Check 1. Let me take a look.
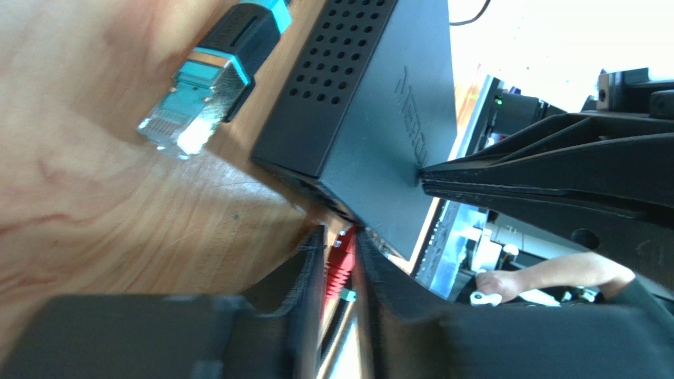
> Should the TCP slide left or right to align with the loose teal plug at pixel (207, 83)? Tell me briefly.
Left, I think.
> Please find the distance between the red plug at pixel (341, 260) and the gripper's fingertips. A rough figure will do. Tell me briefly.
approx 11mm
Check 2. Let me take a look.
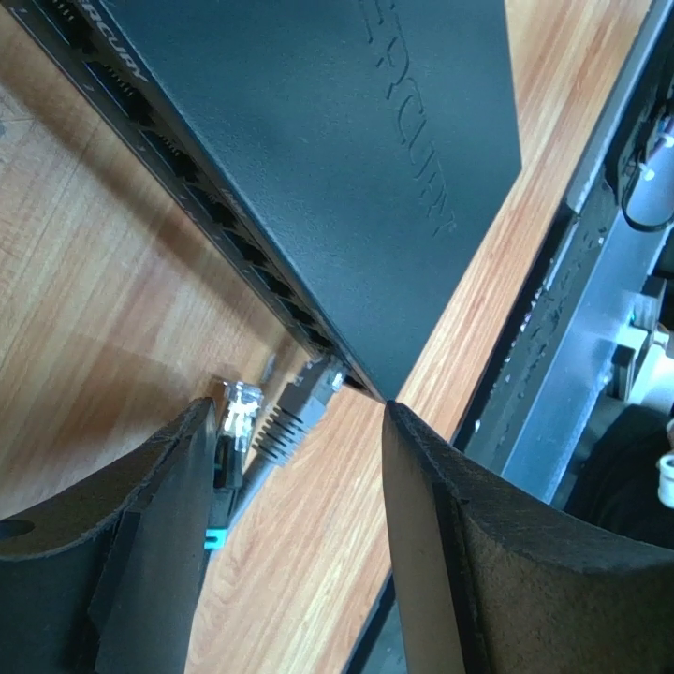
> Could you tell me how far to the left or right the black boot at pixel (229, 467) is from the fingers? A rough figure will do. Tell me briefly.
Roughly 18mm left.
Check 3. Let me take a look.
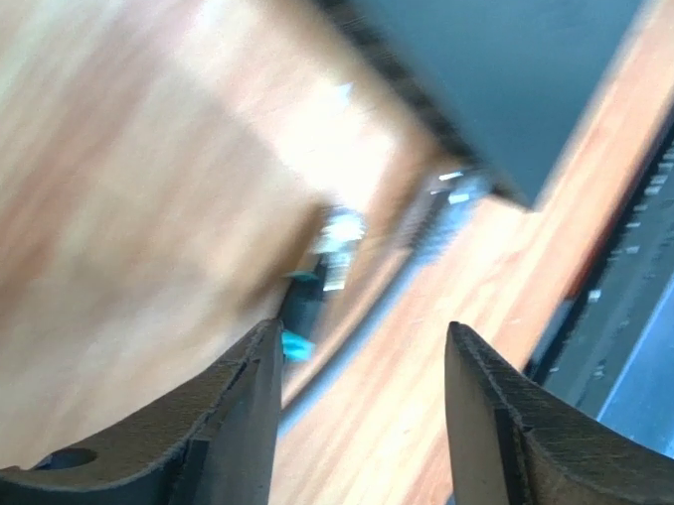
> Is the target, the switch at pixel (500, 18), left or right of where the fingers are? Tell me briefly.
Right, judging by the image.
